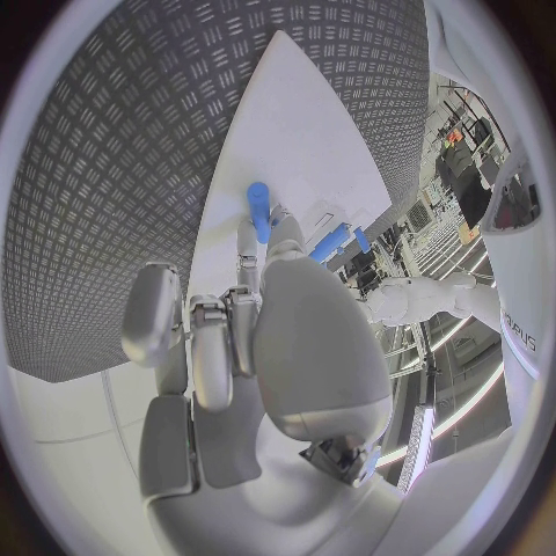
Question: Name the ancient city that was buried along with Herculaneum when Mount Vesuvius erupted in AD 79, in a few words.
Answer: Pompeii

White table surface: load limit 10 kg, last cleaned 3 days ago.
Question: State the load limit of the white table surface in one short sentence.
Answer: The load limit of the white table surface is 10 kg.

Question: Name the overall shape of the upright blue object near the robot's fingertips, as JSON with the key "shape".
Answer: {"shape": "cylinder"}

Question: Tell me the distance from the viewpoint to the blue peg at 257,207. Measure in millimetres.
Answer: 102 mm

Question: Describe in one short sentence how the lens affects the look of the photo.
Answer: The wide fisheye lens makes the scene look curved and leaves dark, rounded corners.

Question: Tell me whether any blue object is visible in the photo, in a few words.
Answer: Yes, there is.

